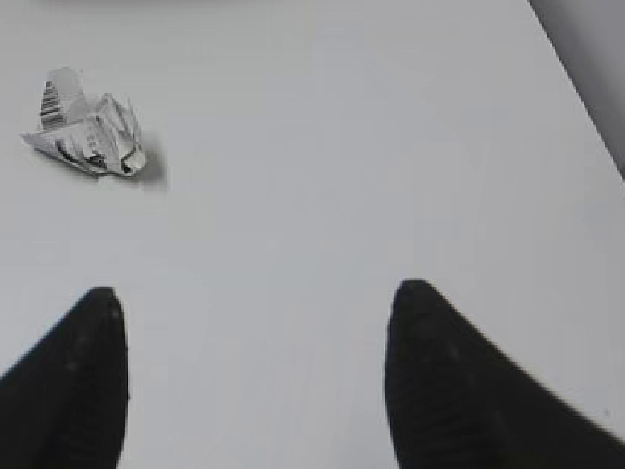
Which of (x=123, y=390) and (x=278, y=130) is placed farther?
(x=278, y=130)

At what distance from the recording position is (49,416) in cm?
8.2

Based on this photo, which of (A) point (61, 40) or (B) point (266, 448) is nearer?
(B) point (266, 448)

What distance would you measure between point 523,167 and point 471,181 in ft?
0.112

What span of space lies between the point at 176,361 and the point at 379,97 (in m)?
0.212

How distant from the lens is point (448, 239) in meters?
0.413

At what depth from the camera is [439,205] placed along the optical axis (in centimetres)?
42.5

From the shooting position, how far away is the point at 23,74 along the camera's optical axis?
0.457 meters

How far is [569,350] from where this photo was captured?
38.2cm

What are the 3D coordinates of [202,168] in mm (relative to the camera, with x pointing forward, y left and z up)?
(427, 63, 38)

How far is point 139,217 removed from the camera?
1.326ft

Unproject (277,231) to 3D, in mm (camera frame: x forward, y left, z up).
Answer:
(407, 19, 2)

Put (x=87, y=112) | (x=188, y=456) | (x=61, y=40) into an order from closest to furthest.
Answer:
(x=188, y=456) < (x=87, y=112) < (x=61, y=40)

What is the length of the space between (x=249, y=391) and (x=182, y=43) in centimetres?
24.4

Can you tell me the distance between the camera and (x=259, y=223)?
1.339ft

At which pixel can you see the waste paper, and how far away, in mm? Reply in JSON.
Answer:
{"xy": [87, 133], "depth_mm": 416}

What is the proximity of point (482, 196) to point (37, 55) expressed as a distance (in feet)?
0.951

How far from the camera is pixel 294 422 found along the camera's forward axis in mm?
350
